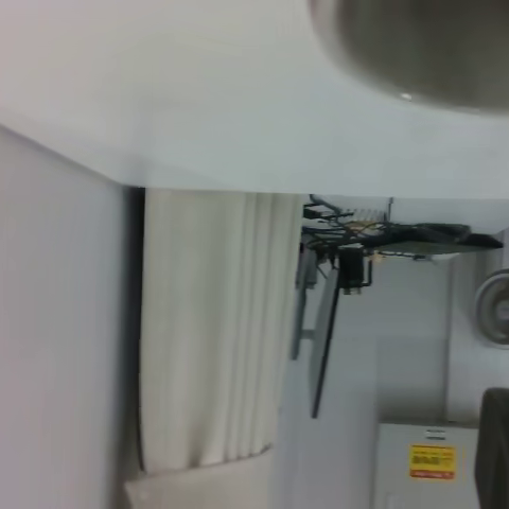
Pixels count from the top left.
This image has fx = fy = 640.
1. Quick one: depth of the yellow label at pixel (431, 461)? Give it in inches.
92.7 inches
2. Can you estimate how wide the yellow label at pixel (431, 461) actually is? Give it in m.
0.162 meters
